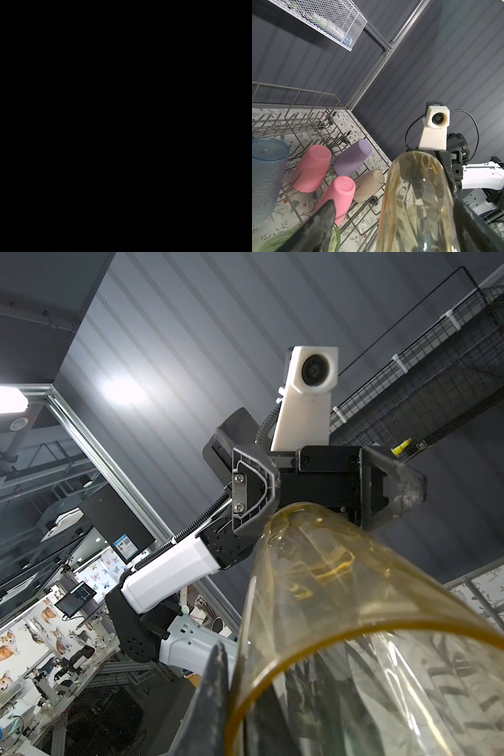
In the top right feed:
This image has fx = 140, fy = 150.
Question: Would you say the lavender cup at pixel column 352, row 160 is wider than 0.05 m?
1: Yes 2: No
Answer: 1

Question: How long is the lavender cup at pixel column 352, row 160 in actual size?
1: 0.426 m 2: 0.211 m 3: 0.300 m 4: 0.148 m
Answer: 4

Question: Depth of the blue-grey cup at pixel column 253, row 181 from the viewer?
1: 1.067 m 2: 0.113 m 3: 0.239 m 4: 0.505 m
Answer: 3

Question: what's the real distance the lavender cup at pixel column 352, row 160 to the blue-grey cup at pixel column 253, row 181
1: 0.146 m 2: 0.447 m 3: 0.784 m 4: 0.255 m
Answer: 4

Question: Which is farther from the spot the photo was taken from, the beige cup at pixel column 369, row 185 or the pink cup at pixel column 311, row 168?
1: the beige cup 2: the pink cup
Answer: 1

